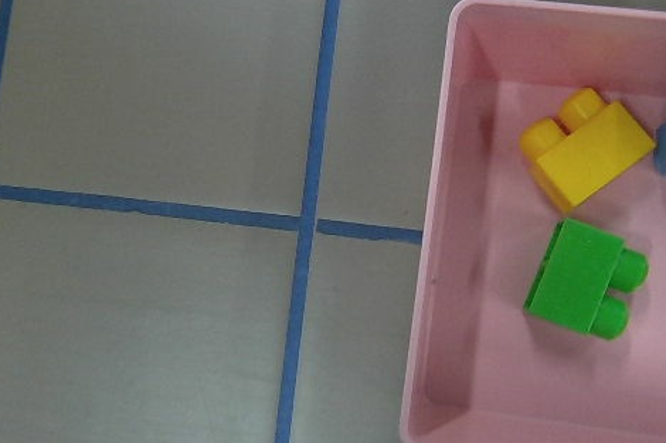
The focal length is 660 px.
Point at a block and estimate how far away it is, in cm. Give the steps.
Position in the image: (585, 262)
Opposite edges: (569, 328), (607, 233)
Size in the image = sqrt((607 - 569)^2 + (328 - 233)^2) = 102 px
True size: about 6.1 cm
Distance = focal length * true size / size in the image = 660 * 6.1 / 102 = 39.5 cm
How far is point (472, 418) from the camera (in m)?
0.404
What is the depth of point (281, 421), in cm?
44.0
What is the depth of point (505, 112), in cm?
43.7
